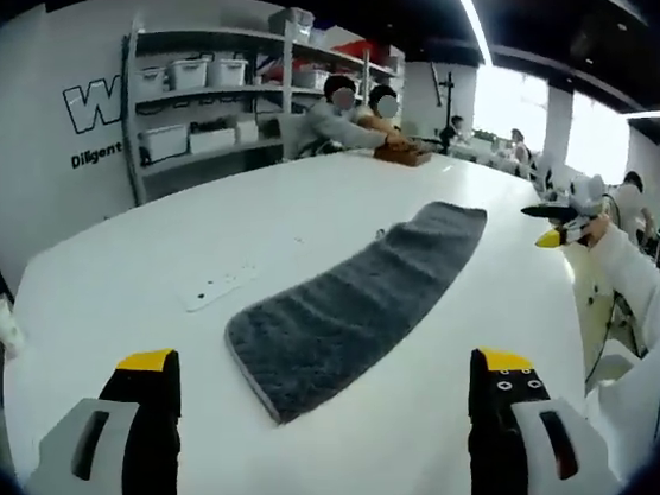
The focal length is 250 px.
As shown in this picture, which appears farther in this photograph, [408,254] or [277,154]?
[277,154]

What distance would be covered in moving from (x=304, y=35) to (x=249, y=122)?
120.1cm

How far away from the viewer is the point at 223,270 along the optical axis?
1.347ft

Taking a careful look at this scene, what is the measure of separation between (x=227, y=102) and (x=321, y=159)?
1903mm

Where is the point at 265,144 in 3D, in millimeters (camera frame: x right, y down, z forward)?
(-638, -1023, 2294)

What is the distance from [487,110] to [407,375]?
6255 mm

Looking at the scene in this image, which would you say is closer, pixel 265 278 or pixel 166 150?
pixel 265 278

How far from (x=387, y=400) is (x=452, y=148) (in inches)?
131.21

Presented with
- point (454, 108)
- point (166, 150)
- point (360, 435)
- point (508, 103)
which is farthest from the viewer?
point (454, 108)

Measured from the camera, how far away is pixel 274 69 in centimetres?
249.4

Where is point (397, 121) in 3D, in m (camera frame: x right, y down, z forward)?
(1.391, -2.569, 4.584)

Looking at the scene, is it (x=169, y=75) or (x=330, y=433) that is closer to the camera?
(x=330, y=433)

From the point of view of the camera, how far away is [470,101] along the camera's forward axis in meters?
4.45

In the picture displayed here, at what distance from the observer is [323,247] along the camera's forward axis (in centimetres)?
48.9

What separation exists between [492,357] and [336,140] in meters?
1.61

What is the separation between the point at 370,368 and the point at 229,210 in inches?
21.53

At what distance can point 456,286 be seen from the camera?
38.9 centimetres

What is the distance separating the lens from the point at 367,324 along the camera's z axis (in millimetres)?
314

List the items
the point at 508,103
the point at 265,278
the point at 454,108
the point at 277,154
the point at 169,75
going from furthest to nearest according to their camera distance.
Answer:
the point at 454,108 > the point at 508,103 > the point at 277,154 > the point at 169,75 > the point at 265,278

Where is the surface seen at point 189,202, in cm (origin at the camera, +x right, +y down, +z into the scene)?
(-44.0, -14.0, 69.3)

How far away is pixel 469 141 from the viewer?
2.94 m

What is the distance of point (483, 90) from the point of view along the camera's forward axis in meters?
4.12

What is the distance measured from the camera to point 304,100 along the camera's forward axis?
3013 millimetres
